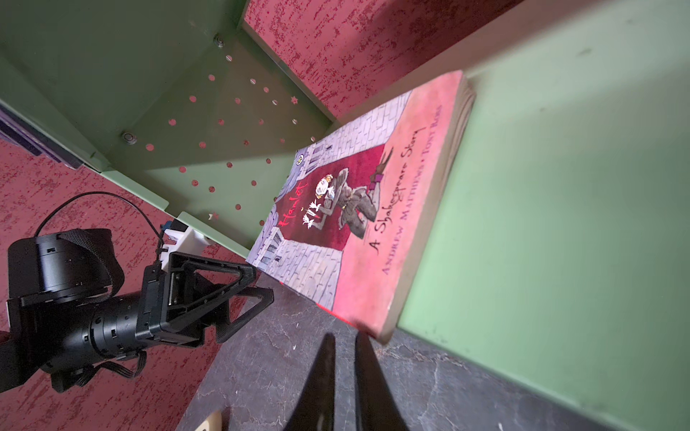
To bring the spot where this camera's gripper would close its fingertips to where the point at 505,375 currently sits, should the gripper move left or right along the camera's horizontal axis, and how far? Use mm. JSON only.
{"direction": "right", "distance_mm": 44}

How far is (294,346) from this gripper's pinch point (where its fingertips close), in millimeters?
276

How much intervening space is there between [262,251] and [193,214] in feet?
0.253

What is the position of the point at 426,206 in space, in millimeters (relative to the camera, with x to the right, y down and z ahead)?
(36, -1, 104)

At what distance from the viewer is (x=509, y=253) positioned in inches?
3.03

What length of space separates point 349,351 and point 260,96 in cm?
28.6

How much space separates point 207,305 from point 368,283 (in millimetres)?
182

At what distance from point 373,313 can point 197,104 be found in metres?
0.254

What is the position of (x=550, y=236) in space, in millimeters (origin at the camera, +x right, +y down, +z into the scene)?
(62, 7, 71)

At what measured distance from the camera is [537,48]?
11.3cm

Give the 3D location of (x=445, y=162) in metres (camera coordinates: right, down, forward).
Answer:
(0.048, -0.020, 0.112)

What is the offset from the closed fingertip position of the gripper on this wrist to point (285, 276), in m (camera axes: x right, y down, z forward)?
(-0.036, -0.008, 0.071)

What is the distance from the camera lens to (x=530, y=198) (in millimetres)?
81

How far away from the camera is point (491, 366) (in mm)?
65

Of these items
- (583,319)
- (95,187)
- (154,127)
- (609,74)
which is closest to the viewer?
(583,319)

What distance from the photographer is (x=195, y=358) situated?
1.706 feet

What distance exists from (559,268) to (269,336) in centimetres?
41.0

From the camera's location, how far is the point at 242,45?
26.9cm

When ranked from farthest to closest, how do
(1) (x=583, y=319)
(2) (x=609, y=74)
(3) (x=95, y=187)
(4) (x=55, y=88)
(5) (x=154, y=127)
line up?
(3) (x=95, y=187)
(5) (x=154, y=127)
(4) (x=55, y=88)
(2) (x=609, y=74)
(1) (x=583, y=319)

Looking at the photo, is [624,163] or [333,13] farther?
[333,13]

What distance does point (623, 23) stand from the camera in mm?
88

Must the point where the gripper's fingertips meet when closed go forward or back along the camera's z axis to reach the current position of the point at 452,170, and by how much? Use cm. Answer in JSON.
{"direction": "forward", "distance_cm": 1.9}

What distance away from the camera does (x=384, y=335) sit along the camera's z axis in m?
0.089

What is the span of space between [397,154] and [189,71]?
0.758 ft

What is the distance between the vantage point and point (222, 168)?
25.2 centimetres

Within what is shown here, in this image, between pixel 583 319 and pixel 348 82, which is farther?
pixel 348 82

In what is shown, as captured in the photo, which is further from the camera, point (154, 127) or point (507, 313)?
point (154, 127)
